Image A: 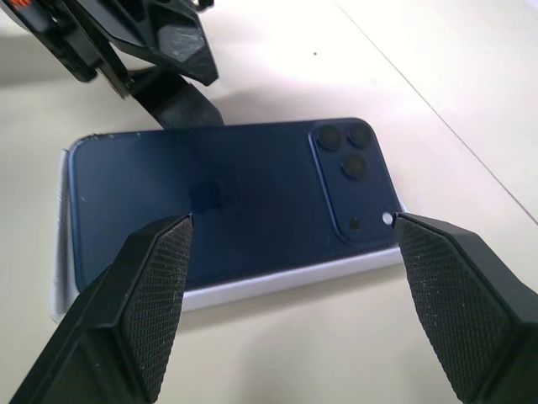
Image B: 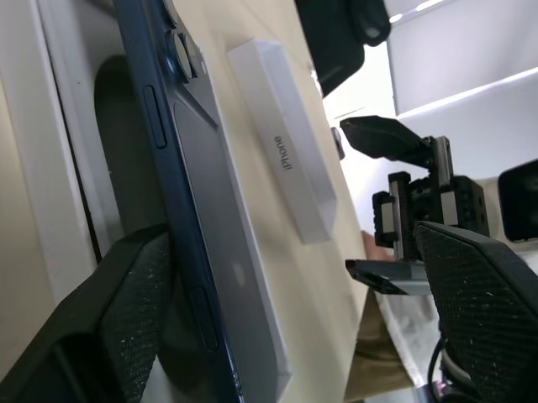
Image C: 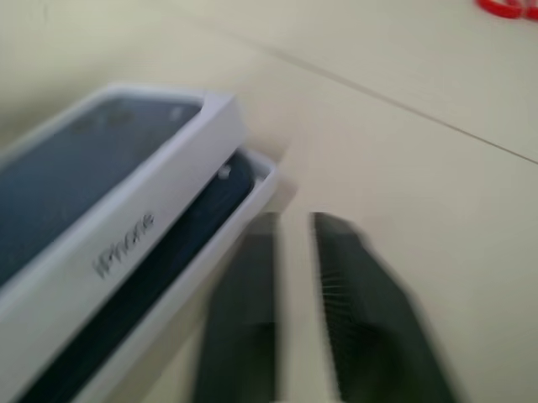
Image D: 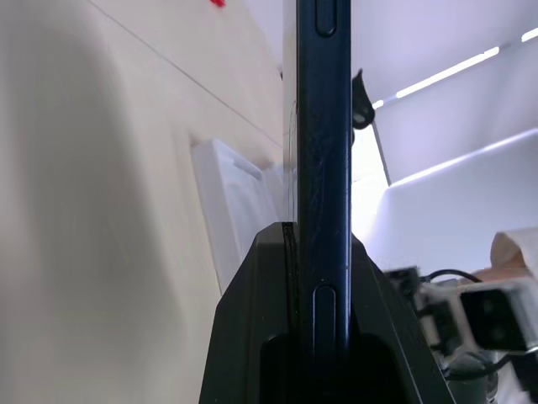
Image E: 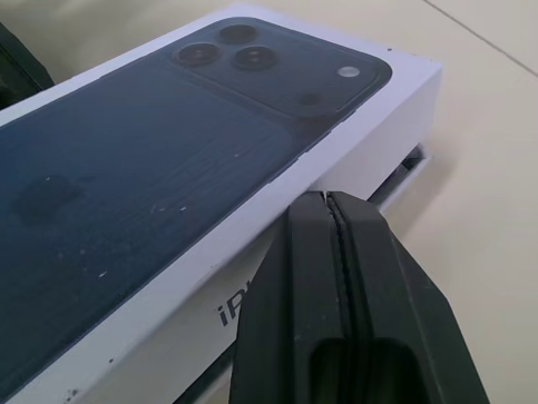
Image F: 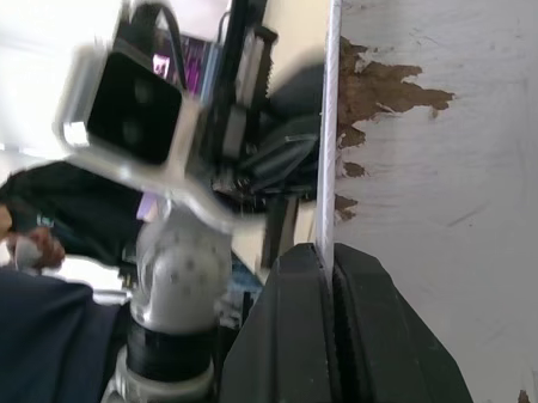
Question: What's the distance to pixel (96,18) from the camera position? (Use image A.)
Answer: Roughly 11.9 centimetres

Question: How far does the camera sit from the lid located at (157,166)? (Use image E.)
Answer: Roughly 10.6 centimetres

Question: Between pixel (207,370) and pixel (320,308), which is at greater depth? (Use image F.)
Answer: Pixel (207,370)

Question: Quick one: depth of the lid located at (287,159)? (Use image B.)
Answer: Roughly 30.4 centimetres

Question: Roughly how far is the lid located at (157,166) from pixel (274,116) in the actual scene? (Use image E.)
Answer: Roughly 3.3 centimetres

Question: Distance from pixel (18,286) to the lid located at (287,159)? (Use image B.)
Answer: Roughly 23.9 centimetres

